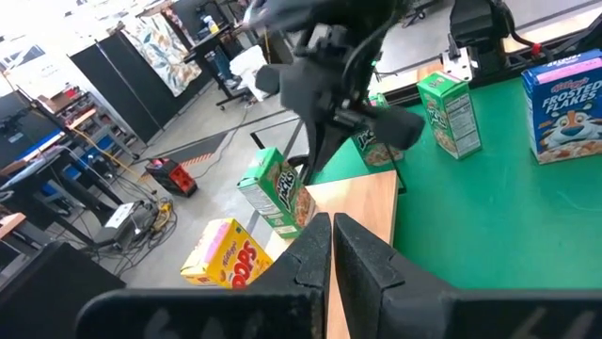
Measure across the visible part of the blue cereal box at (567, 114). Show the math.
Actual size ≈ 12.5 cm
Endpoints: (561, 59), (573, 158)
Apparent size = √((573 − 561)² + (158 − 59)²) = 100 px
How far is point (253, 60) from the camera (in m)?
3.808
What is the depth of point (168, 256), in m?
2.339
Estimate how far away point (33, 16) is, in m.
4.171
